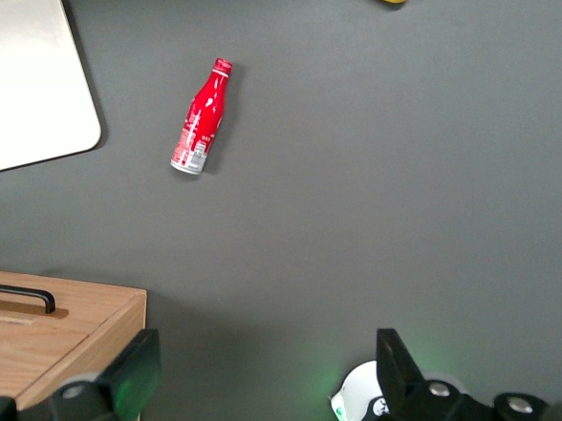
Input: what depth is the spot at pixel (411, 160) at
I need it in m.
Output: 0.626 m
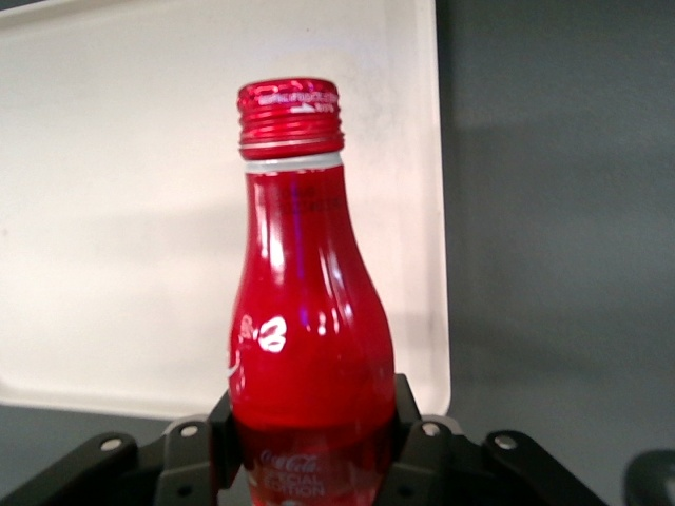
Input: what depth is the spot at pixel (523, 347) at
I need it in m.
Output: 0.223 m
